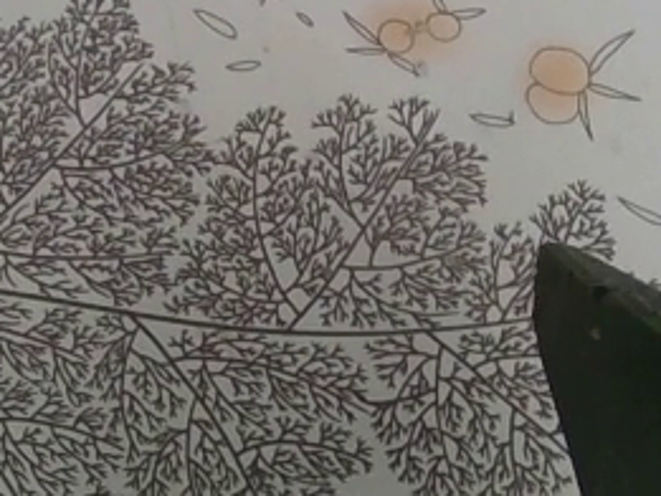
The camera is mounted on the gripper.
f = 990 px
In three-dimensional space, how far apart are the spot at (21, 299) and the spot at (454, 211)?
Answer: 7.7 cm or so.
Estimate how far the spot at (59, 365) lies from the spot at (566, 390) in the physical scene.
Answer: approx 8.1 cm
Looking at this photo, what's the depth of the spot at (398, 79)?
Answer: Approximately 18.2 cm.
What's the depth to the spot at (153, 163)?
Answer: Depth: 17.4 cm.
